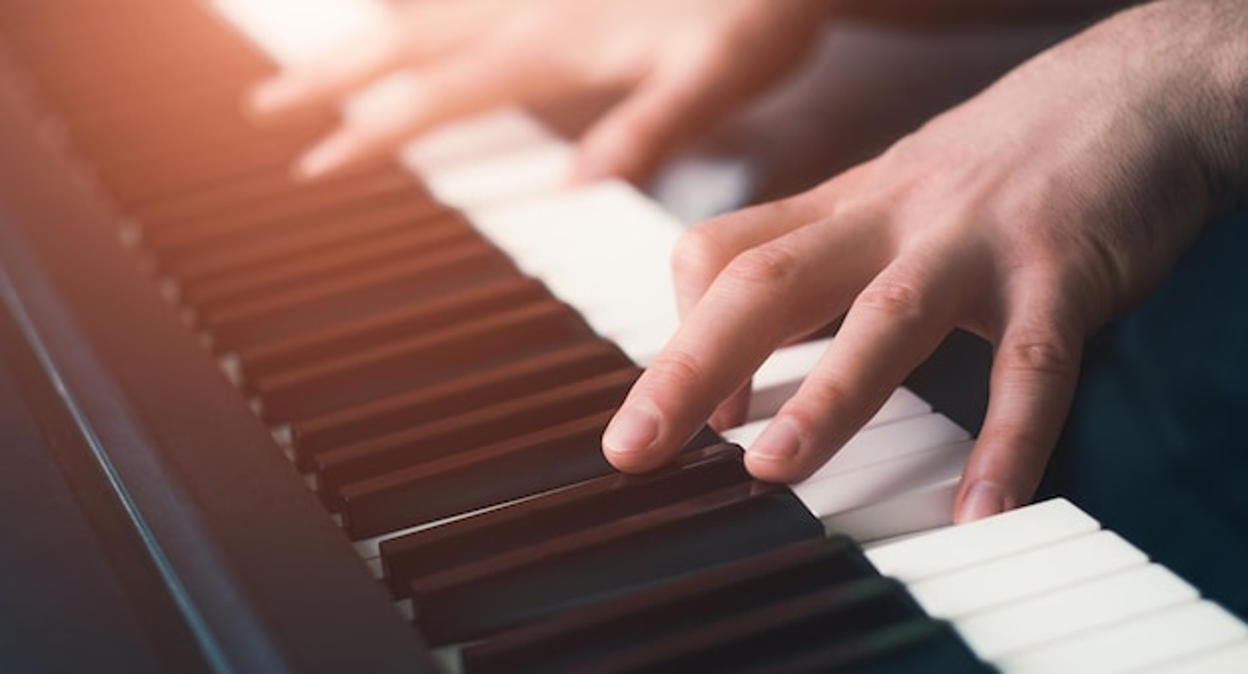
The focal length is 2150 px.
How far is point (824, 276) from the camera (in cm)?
53.1
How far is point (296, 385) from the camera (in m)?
0.548
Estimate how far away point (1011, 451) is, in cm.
47.8
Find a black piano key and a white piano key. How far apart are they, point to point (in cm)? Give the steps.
Black piano key: at (607, 563), depth: about 44.9 cm
White piano key: at (1025, 575), depth: about 43.5 cm
Offset in the image plane: about 8.5 cm
Depth offset = 44.9 - 43.5 = 1.4 cm
Total distance = sqrt(offset in the image plane^2 + depth offset^2) = sqrt(8.5^2 + 1.4^2) = 8.6 cm
